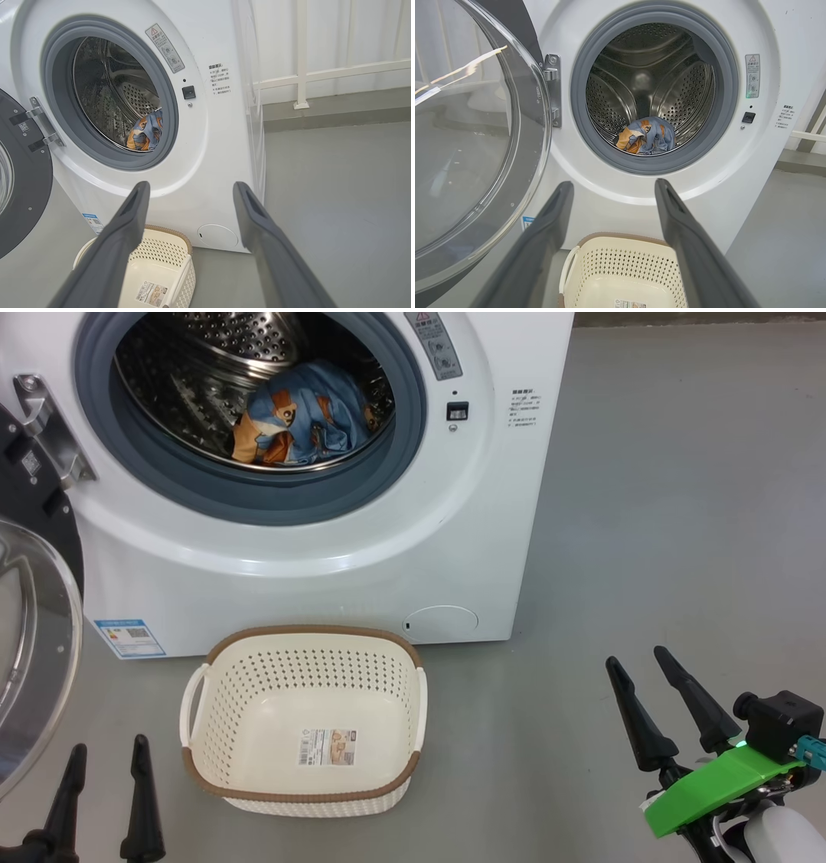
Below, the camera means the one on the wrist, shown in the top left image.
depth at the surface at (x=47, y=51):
38 cm
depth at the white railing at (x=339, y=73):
104 cm
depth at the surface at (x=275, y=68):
108 cm
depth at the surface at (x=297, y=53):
103 cm
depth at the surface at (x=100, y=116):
64 cm
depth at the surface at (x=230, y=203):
46 cm
